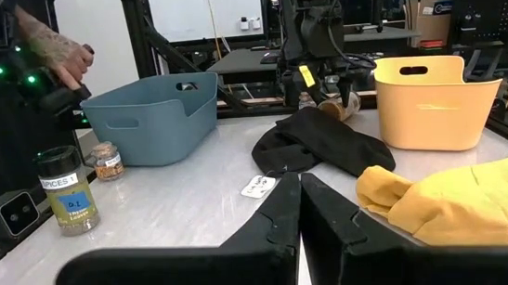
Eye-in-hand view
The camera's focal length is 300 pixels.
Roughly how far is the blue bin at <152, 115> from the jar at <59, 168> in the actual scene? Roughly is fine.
About 15 centimetres
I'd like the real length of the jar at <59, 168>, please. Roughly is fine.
About 11 centimetres
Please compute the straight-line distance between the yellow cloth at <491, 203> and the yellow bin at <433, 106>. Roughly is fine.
About 21 centimetres
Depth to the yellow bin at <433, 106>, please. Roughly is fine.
About 47 centimetres
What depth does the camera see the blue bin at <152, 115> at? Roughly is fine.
About 47 centimetres
